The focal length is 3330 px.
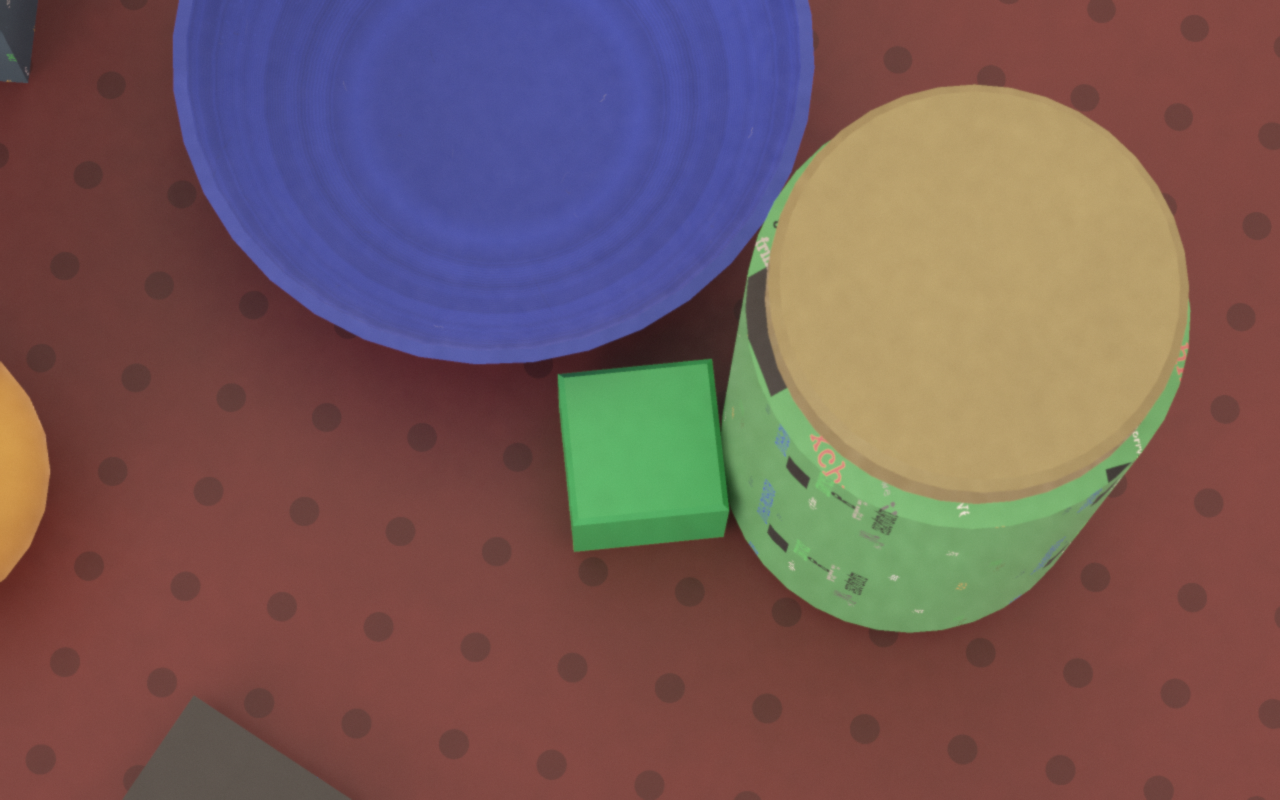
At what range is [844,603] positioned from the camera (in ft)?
2.40

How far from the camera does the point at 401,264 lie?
0.77 meters

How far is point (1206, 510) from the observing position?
0.77 meters

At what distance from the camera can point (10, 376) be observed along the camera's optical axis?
73.1 centimetres

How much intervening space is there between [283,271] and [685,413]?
0.308 feet

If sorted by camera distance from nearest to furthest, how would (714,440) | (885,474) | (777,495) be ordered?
(885,474)
(777,495)
(714,440)

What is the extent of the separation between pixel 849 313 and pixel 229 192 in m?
0.18

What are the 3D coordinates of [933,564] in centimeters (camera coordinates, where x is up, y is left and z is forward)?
(-3.3, -5.9, 66.8)

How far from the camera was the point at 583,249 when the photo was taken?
771 mm

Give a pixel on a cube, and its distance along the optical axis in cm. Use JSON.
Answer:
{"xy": [643, 455], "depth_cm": 73.1}

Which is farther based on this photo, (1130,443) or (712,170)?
(712,170)

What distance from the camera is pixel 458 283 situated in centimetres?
76.5

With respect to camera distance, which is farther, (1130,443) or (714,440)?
(714,440)

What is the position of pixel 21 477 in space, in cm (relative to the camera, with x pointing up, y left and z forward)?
(-1.7, 13.3, 71.8)

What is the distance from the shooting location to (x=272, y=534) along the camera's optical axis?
761 millimetres

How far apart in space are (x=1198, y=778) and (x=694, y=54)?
0.20 m

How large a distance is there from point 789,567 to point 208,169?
0.15m

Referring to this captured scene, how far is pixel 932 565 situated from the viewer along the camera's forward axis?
26.33 inches
